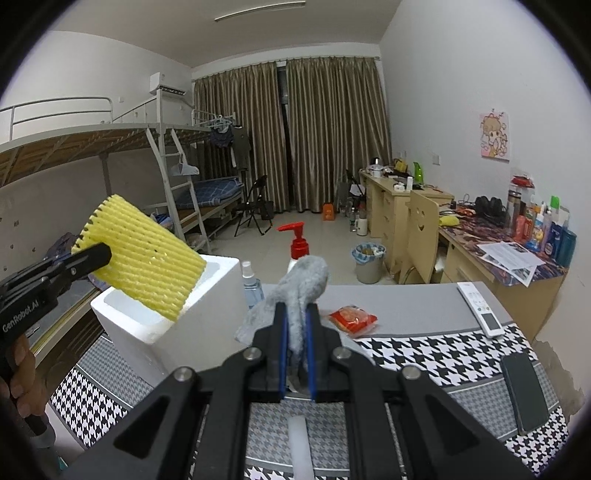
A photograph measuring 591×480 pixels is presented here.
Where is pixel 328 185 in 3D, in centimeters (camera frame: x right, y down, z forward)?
(54.0, -110.7, 365.3)

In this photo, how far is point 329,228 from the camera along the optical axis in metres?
3.062

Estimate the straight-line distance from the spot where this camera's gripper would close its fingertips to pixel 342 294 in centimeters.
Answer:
38.0

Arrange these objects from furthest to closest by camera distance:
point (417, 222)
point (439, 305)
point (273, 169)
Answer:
point (273, 169) → point (417, 222) → point (439, 305)

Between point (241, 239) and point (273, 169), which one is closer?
point (241, 239)

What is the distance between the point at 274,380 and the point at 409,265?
1.502 m

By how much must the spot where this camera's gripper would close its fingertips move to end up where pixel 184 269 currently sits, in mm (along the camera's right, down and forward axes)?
(-95, -21, 45)

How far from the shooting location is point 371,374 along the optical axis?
0.066 m

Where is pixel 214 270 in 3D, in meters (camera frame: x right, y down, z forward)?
(-0.118, 0.027, 0.314)

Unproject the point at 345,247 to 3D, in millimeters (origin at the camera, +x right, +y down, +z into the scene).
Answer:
(560, -47, 2497)

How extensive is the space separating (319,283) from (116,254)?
15.7 centimetres

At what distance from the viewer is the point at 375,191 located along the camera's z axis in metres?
2.371

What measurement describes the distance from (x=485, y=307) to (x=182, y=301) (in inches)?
21.11

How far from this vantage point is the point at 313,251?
8.029 ft

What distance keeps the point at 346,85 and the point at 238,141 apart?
200.8 cm

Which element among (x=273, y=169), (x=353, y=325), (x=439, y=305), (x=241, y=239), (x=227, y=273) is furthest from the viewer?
(x=273, y=169)

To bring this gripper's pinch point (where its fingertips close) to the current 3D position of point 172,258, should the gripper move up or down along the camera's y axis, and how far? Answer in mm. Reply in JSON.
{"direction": "up", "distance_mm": 31}

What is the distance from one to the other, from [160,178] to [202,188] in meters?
0.727

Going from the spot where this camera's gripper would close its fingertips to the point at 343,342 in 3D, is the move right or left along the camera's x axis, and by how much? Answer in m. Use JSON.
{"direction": "right", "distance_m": 0.022}

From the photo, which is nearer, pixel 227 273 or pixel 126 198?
pixel 227 273

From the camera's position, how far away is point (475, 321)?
0.344 metres

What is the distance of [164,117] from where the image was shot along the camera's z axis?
8.621ft

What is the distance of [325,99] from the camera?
9.993 feet

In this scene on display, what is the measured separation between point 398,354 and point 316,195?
355.0cm

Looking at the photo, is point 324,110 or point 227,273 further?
point 324,110

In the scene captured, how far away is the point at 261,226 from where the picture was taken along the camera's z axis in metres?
3.354

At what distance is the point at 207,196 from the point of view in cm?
309.9
